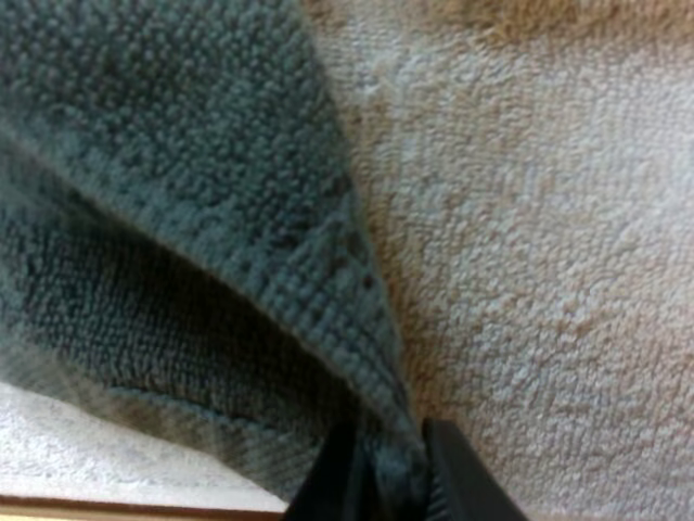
Q1. Can you estimate how far the spot at <274, 137> is from the spot at <91, 97>?
A. 6 millimetres
B. 11 millimetres
C. 34 millimetres
D. 19 millimetres
A1. C

Q2. Can you estimate how far the spot at <192, 175> is from the spot at <553, 308>?
A. 35 millimetres
B. 76 millimetres
C. 52 millimetres
D. 111 millimetres
A2. B

Q3. Can you estimate how far the spot at <346, 98> is from the spot at <539, 233>?
A. 24 millimetres
B. 45 millimetres
C. 12 millimetres
D. 6 millimetres
A3. B

